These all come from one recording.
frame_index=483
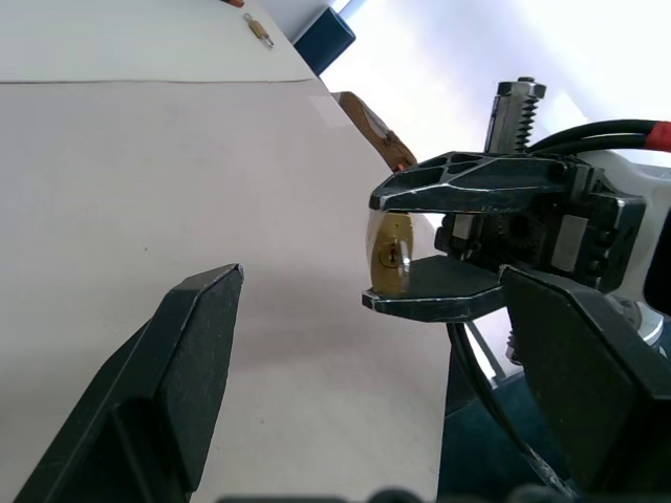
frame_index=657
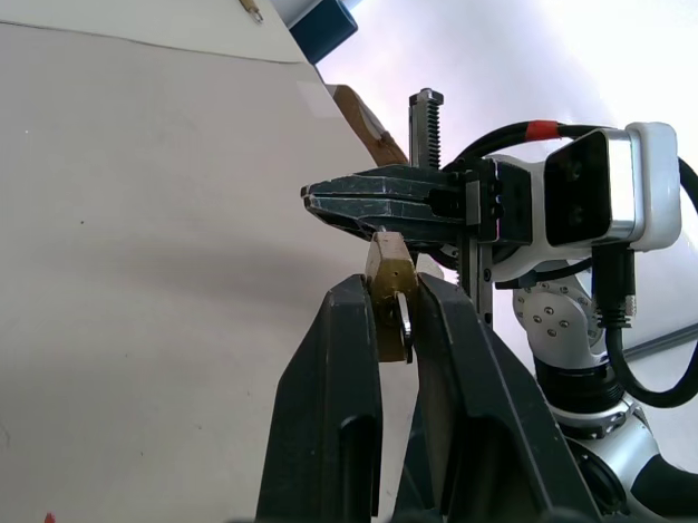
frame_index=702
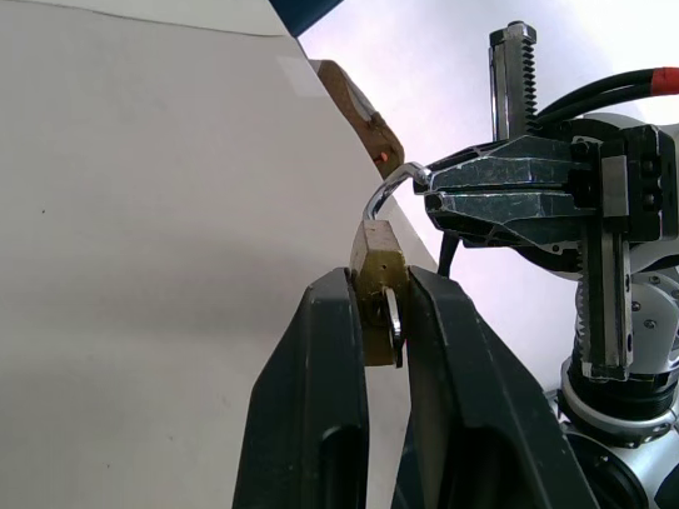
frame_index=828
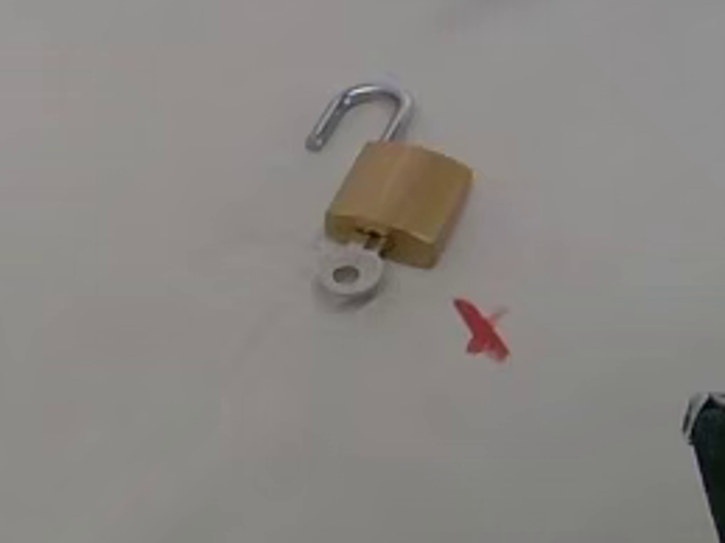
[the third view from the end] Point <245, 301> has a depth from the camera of 11 in.
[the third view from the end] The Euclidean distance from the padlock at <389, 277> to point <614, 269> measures 5 in.
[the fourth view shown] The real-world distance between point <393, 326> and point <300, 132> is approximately 2 in.
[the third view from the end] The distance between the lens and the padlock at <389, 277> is 4 in.
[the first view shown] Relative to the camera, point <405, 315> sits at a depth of 5 in.
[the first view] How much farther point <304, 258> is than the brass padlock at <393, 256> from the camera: 9 in.
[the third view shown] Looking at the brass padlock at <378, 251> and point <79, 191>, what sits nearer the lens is the brass padlock at <378, 251>.
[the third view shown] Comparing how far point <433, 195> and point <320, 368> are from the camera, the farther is point <433, 195>.
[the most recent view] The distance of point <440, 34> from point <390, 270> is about 3 in.
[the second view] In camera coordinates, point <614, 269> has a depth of 6 in.
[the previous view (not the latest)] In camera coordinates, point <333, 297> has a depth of 3 in.
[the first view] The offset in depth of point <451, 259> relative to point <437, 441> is -7 in.
